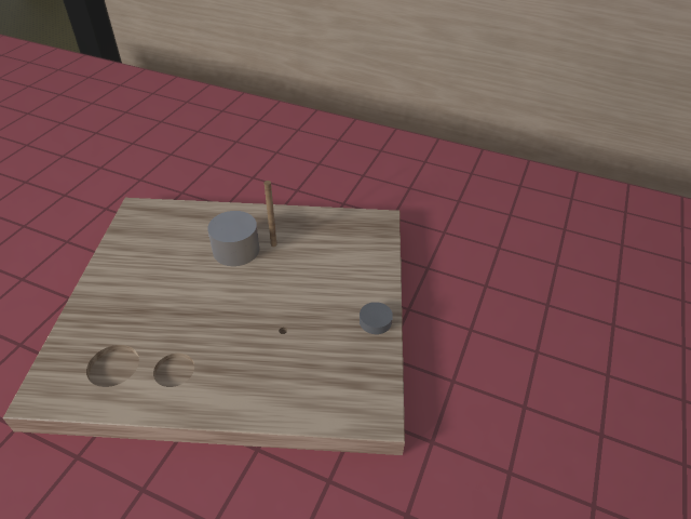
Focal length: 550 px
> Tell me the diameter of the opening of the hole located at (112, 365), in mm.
30 mm
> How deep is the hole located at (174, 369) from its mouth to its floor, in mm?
4 mm
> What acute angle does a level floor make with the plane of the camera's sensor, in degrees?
46 degrees
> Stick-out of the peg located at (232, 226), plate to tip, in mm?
23 mm
